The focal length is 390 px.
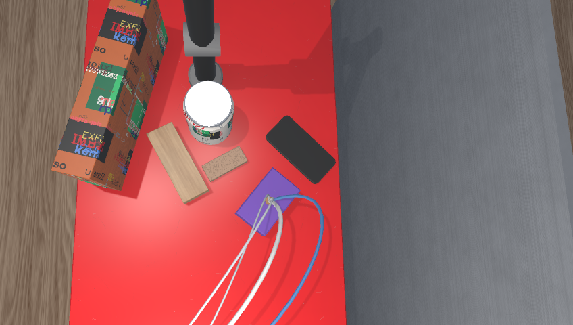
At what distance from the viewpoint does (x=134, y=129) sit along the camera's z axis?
0.730 metres

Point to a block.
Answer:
[178, 162]

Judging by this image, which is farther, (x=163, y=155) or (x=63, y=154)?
(x=163, y=155)

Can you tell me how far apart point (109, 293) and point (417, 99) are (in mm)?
800

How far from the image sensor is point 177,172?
73.6 cm

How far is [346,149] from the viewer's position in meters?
1.503

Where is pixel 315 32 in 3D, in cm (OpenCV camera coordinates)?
(6.4, -29.0, 87.1)

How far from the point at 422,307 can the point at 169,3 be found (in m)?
0.901

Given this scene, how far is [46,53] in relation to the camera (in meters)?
1.590

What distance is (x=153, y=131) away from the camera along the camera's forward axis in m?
0.741

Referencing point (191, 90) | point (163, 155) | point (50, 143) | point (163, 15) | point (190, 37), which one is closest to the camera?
point (190, 37)

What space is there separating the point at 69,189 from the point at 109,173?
1.030 metres

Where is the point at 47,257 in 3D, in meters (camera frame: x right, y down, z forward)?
(-0.898, 0.357, 1.469)

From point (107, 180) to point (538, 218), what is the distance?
0.689 m

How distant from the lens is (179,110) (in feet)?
2.599

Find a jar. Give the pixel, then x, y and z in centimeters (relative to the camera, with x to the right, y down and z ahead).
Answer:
[209,112], at (-13.0, -8.5, 65.7)

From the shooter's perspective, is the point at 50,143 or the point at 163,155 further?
the point at 50,143

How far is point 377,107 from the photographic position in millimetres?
1213

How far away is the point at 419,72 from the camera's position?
0.954 metres

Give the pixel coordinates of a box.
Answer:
(113,95)

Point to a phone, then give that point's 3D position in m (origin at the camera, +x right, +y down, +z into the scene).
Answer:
(301,149), at (0.030, -0.026, 0.812)
